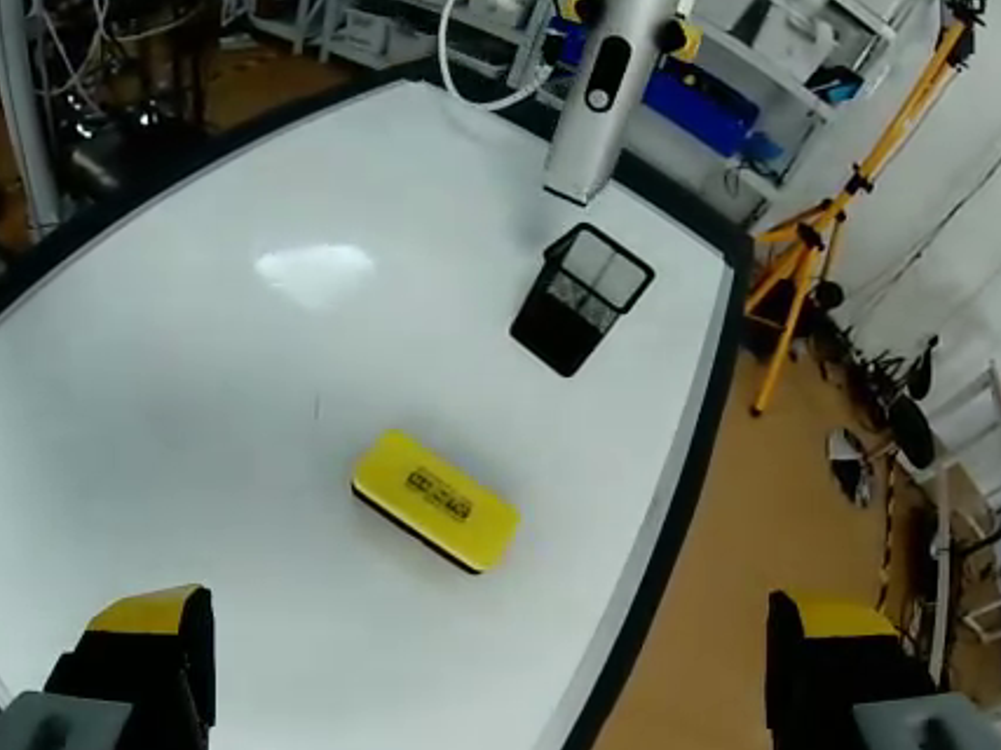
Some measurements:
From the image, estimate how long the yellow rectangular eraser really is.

Around 10.9 cm, longest side.

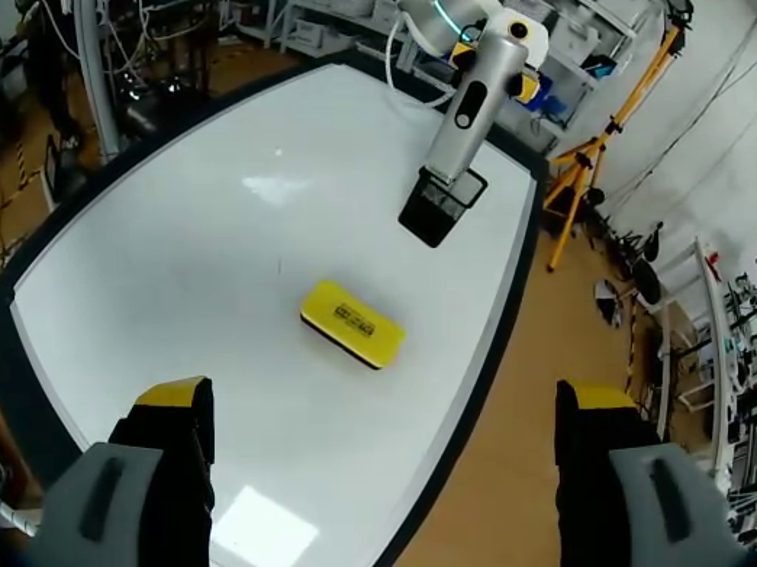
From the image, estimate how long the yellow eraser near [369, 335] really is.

Around 11.2 cm, longest side.

